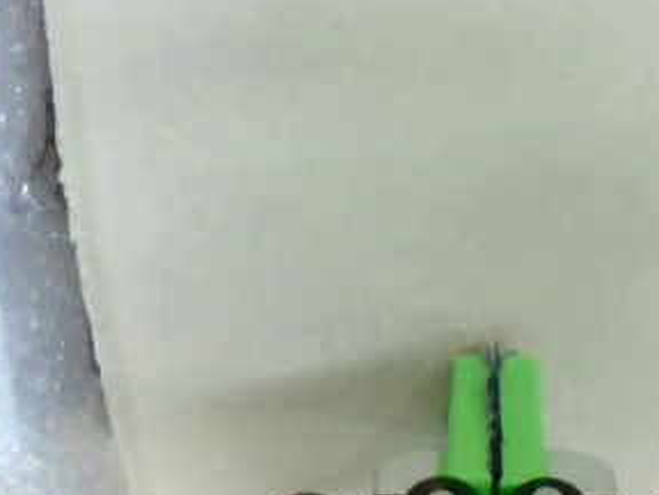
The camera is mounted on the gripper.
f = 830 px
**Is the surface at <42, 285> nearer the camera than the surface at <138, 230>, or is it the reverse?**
The surface at <138, 230>.

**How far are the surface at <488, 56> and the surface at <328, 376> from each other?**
2.4 inches.

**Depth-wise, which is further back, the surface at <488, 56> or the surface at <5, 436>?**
The surface at <5, 436>.

